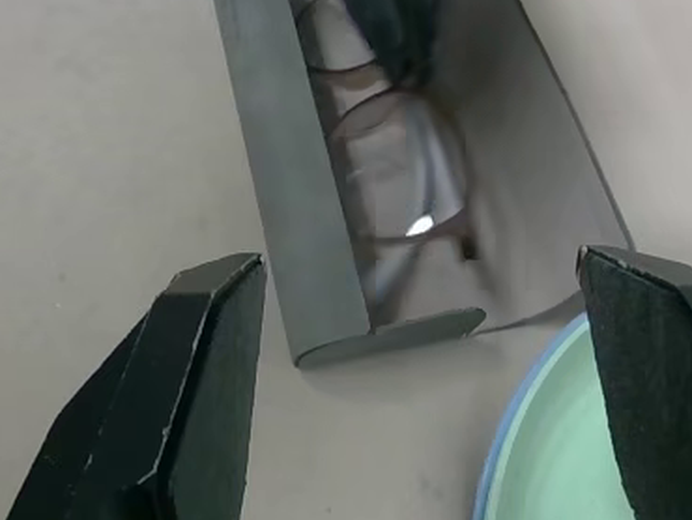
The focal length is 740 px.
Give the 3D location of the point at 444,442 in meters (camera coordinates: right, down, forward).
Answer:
(0.029, 0.053, 0.221)

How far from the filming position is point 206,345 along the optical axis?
75mm

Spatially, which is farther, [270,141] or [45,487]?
[270,141]

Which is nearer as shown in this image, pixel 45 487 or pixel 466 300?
pixel 45 487

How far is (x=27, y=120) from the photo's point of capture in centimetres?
22.6

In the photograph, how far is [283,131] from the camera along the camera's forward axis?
0.765 feet

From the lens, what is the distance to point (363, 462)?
0.702 feet

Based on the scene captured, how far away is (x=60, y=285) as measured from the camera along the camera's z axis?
8.30 inches

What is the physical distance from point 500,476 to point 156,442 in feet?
0.506

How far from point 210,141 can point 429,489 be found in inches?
4.99

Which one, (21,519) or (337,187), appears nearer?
(21,519)

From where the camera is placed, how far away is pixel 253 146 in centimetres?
23.4

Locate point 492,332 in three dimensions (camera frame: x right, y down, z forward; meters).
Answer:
(0.047, 0.023, 0.238)

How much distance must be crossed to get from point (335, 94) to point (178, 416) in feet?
0.623

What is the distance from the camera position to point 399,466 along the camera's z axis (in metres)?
0.216

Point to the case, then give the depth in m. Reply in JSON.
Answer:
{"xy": [281, 165], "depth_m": 0.230}

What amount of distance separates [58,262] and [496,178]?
0.462 feet

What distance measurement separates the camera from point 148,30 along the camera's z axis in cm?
24.8
